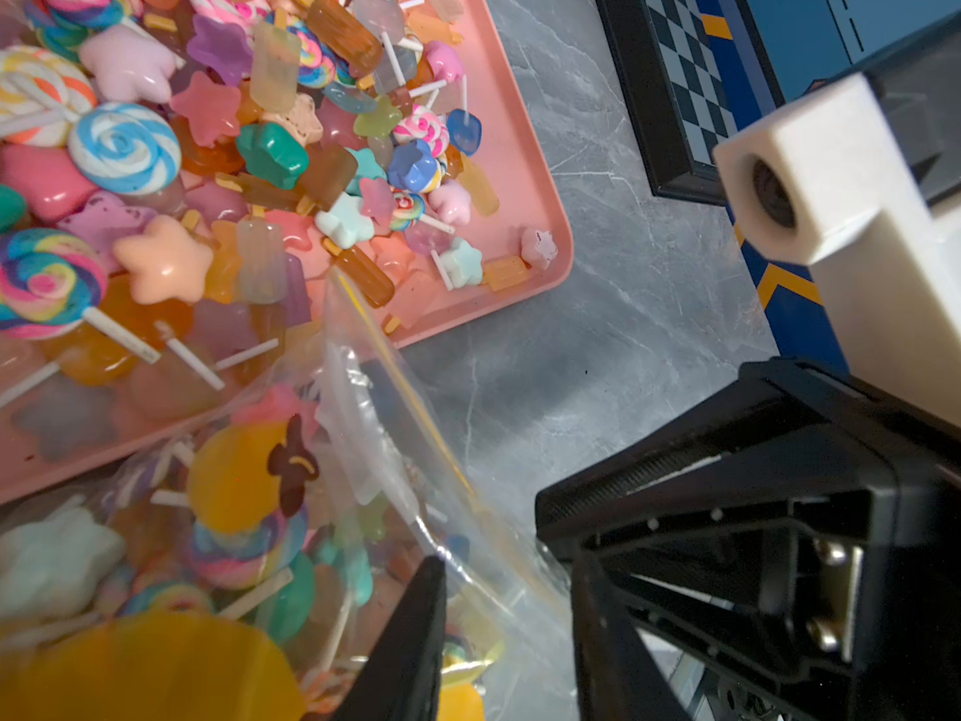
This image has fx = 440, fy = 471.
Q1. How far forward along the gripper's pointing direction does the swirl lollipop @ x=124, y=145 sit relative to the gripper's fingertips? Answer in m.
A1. Approx. 0.080m.

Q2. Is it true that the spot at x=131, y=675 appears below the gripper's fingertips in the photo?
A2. Yes.

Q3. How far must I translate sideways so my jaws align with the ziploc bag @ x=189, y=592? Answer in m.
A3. For the ziploc bag @ x=189, y=592: 0.076m to the left.

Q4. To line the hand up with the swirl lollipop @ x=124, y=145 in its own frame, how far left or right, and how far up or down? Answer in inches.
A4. In the gripper's own frame, pointing the fingers straight at the swirl lollipop @ x=124, y=145 calls for a shift of 4.6in to the left and 2.9in up.

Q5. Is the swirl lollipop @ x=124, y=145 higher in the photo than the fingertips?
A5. Yes.

